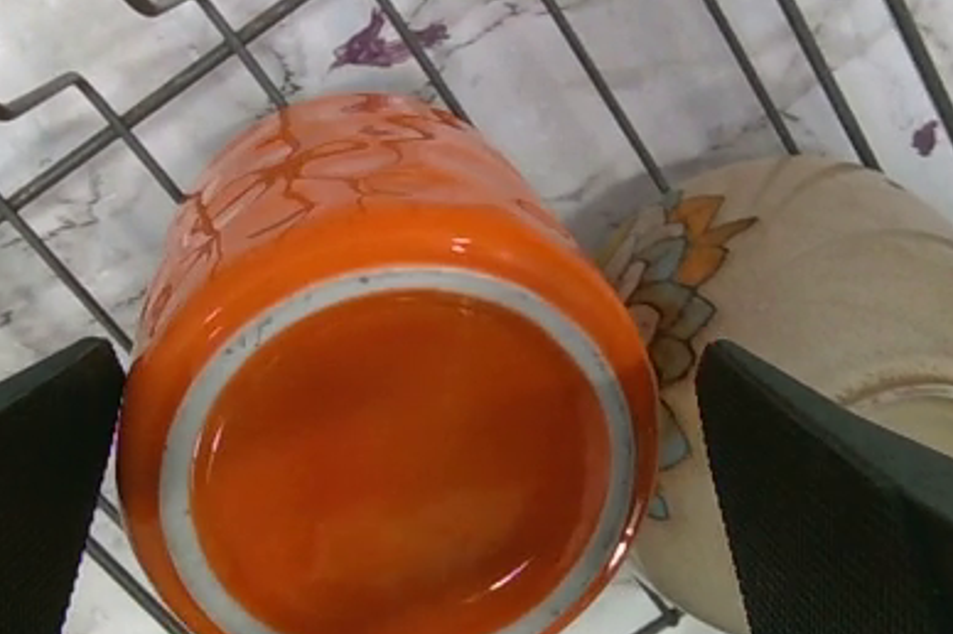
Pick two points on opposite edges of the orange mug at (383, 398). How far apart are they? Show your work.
Real size ≈ 7.8 cm
Edge pixels: (174, 608), (558, 224)
Apparent size = √((558 - 174)² + (608 - 224)²) = 543 px
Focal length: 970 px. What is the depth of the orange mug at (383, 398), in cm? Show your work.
Depth = focal length · real size / apparent size = 970 · 7.8 / 543 = 13.9 cm
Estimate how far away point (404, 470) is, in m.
0.140
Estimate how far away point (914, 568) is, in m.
0.082
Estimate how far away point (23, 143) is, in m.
0.223
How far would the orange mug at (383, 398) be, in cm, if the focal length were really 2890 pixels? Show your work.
Depth = focal length · real size / apparent size = 2890 · 7.8 / 543 = 41.5 cm
